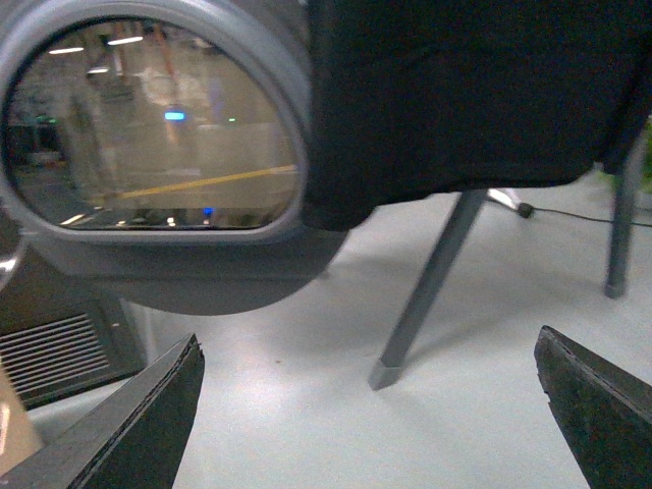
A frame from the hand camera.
sensor-to-point at <156, 368> distance - 8.4 centimeters
sensor-to-point at <164, 384> distance - 8.0 centimeters
the grey angled leg at <428, 285> vs the point at <239, 49> depth delta - 29.9 centimeters
the point at <411, 384> depth estimate - 78.6 centimeters
sensor-to-point at <565, 350> distance - 8.8 centimeters
depth reading for the point at <578, 409> - 8.4 centimeters
the point at <637, 420>–the point at <411, 384> distance - 76.1 centimeters
